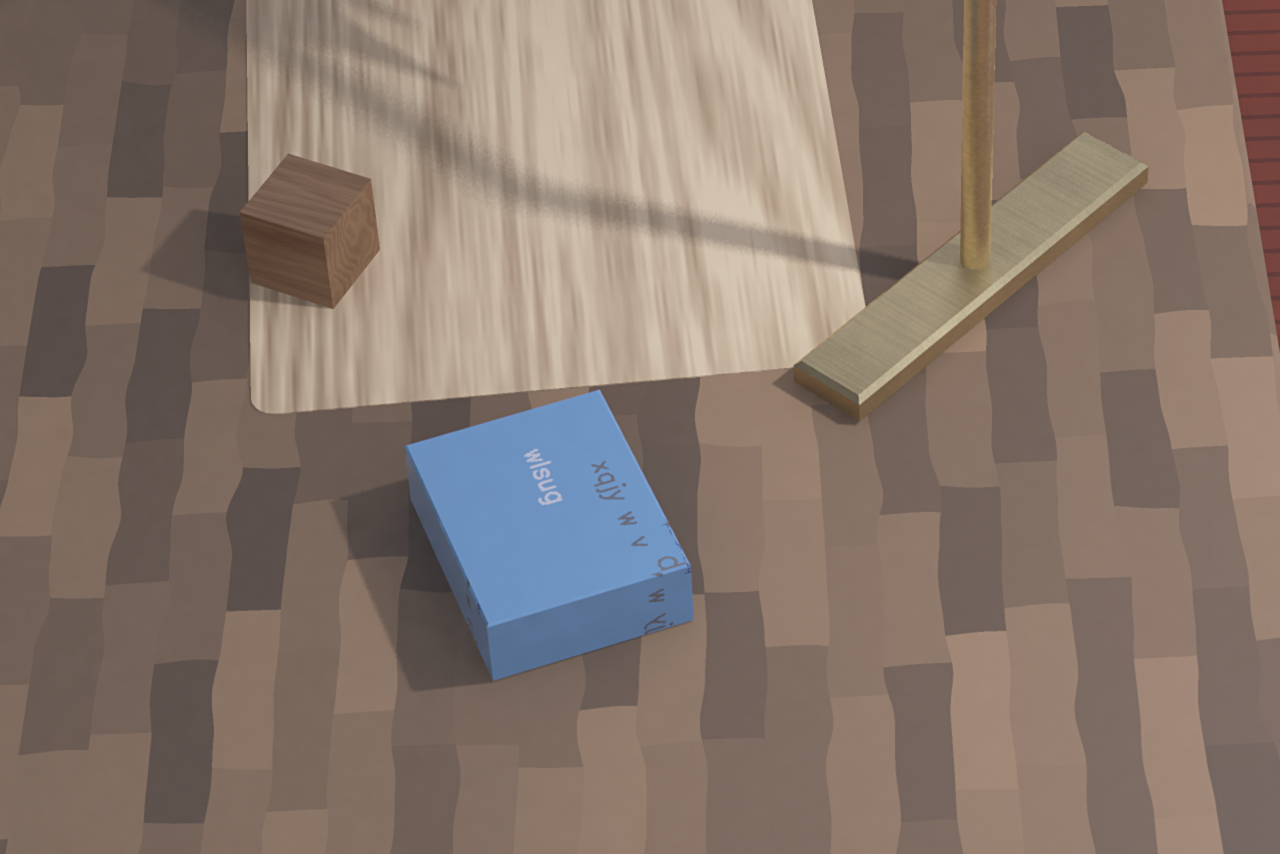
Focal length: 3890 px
estimated depth of the box at (x=548, y=534) - 1.3 m
distance camera to the cube at (x=310, y=230) - 1.4 m
the point at (x=584, y=487) distance from viewpoint - 1.3 m
greater camera distance (the point at (x=47, y=710), the point at (x=768, y=83)) - the point at (x=768, y=83)
the point at (x=1105, y=180) depth - 1.4 m
sensor-to-point at (x=190, y=755) distance - 1.2 m
